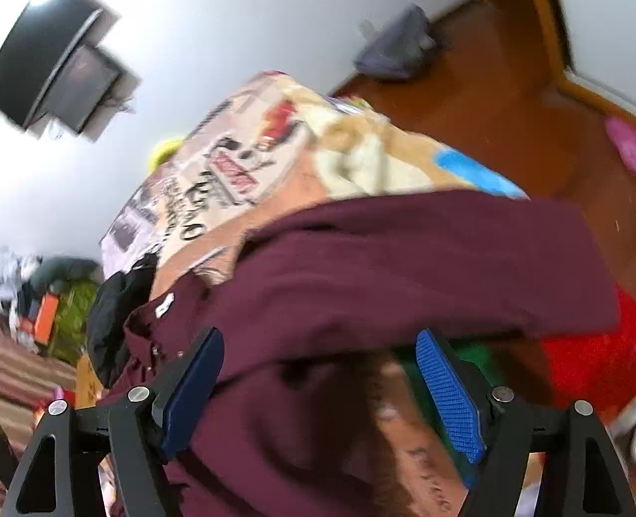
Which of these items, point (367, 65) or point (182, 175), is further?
point (367, 65)

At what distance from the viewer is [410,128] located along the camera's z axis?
3.607 feet

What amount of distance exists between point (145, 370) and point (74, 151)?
1.455 m

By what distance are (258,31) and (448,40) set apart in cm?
99.3

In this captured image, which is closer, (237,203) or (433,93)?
(237,203)

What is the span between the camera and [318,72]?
1.395m

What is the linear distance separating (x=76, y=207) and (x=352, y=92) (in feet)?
5.580

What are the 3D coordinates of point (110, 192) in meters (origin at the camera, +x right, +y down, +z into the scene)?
(-1.159, -0.365, 1.404)

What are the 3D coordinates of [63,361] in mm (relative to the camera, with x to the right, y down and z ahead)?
(-1664, 680, 1411)

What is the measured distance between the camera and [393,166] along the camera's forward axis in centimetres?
31.9

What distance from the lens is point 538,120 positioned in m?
0.755

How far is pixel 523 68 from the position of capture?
0.871 metres

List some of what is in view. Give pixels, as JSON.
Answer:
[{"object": "red stool", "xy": [600, 353]}]

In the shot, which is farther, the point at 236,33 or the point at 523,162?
the point at 236,33

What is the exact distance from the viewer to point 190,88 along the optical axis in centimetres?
123.2

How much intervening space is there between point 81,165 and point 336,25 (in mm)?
1528

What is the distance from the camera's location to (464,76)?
1047 millimetres

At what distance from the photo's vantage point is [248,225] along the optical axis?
0.461 metres
